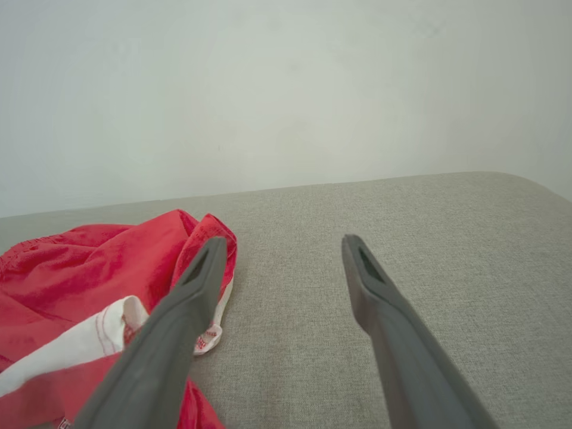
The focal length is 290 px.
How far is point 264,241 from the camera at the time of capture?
12.55 inches

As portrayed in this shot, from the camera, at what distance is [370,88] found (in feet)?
1.742

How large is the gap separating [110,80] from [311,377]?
0.621 meters

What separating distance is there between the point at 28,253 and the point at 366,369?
0.963 ft

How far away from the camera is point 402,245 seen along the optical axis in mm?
291

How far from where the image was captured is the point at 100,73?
1.805ft

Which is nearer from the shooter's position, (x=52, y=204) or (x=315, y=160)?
(x=315, y=160)

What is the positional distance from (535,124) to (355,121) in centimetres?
34.5

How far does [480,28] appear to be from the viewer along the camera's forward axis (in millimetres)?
474

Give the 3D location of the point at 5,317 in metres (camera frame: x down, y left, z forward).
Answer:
(0.077, 0.209, 0.214)

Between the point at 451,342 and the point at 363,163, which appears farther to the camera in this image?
the point at 363,163

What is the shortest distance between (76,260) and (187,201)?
0.686 feet

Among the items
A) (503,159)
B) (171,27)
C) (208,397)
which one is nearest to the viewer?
(208,397)

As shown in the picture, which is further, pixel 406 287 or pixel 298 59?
pixel 298 59

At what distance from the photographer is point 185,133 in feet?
1.945

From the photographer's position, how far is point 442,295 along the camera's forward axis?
232mm

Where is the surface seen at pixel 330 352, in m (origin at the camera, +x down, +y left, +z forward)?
(0.096, -0.031, 0.203)

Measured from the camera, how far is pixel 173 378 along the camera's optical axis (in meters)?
0.068

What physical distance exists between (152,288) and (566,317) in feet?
1.005

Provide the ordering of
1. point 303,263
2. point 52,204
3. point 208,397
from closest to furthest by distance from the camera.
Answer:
point 208,397, point 303,263, point 52,204

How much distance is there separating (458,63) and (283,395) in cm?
58.2

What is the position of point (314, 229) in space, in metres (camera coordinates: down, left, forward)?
(0.017, -0.032, 0.332)

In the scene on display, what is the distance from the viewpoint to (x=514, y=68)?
497 mm
